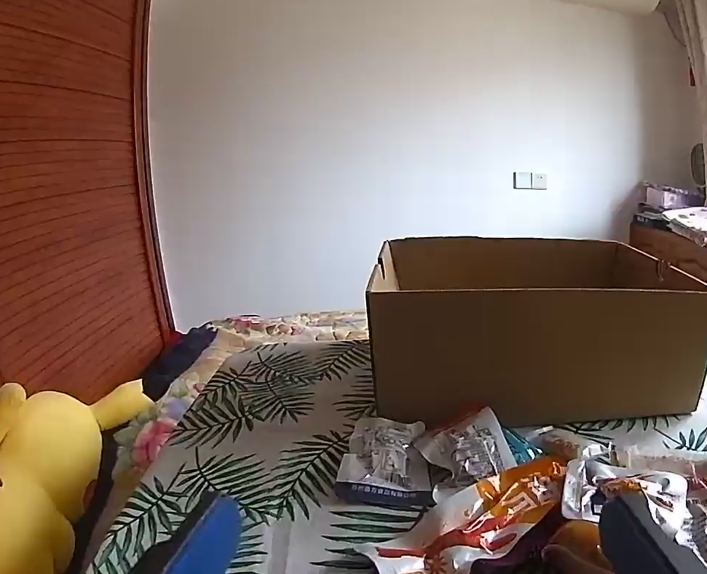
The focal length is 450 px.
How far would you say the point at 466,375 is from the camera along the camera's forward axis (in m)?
0.327

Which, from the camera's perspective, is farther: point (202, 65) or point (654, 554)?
point (202, 65)

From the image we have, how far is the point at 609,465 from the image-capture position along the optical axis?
24.2 centimetres

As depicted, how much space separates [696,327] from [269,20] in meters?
2.241

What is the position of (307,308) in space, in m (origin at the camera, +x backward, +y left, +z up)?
(-2.280, 0.234, -0.104)

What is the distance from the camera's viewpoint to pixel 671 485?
0.202 metres

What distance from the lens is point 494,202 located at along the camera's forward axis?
6.852 feet

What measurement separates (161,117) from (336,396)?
7.082 feet

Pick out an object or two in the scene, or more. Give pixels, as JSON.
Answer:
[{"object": "yellow plush toy", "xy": [25, 492]}, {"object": "brown slatted wardrobe", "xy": [25, 179]}]

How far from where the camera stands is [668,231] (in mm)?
1696

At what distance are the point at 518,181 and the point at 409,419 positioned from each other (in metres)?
1.968

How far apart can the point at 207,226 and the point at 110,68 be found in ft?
4.162

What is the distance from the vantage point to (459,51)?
191.0cm

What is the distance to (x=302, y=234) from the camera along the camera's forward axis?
7.162 feet

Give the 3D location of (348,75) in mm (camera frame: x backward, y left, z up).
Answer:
(-1976, 56, 1017)

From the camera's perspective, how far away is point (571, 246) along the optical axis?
0.506 m

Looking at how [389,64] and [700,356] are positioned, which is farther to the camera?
[389,64]

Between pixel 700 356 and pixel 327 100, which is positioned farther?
pixel 327 100
